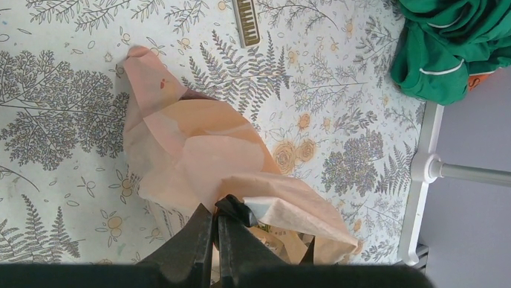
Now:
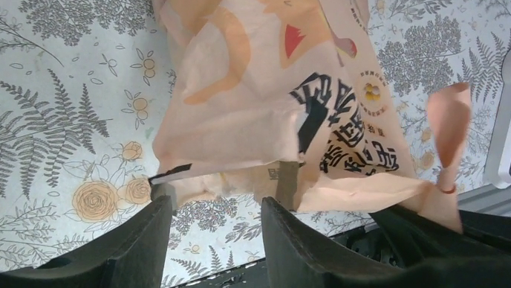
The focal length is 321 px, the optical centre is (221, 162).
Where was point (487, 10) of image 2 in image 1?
[400, 125]
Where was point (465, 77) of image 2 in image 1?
[385, 176]
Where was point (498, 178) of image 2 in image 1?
[408, 258]
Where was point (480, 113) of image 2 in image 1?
[396, 204]
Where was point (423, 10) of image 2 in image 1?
[358, 125]
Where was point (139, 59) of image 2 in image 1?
[117, 180]
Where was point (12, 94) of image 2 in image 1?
out of view
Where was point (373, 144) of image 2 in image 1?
hidden
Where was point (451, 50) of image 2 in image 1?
[377, 156]
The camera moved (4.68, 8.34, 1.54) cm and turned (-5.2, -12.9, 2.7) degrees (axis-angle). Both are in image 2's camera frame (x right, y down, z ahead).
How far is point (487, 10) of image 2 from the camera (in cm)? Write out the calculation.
Match in image 1: (400, 125)
Lens distortion: small
With the camera's turn undone = (400, 125) rotated by (5.2, 12.9, -2.7) degrees = (512, 74)
Parallax in y = 74 − 10 = 64 px
Pixels from centre = 74 − 162 = -88 px
Depth = (focal length × move down − pixels from centre × move ahead) ÷ parallax = (321 × 8.34 − (-88) × 1.54) ÷ 64 = (2677.14 − (-135.52)) ÷ 64 = 2812.66 ÷ 64 = 43.9 cm
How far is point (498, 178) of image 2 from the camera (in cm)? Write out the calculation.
Match in image 1: (408, 258)
Lens distortion: small
With the camera's turn undone = (408, 258) rotated by (5.2, 12.9, -2.7) degrees = (520, 229)
Parallax in y = 229 − 178 = 51 px
Pixels from centre = 229 − 162 = 67 px
Depth = (focal length × move down − pixels from centre × move ahead) ÷ parallax = (321 × 8.34 − 67 × 1.54) ÷ 51 = (2677.14 − 103.18) ÷ 51 = 2573.96 ÷ 51 = 50.5 cm
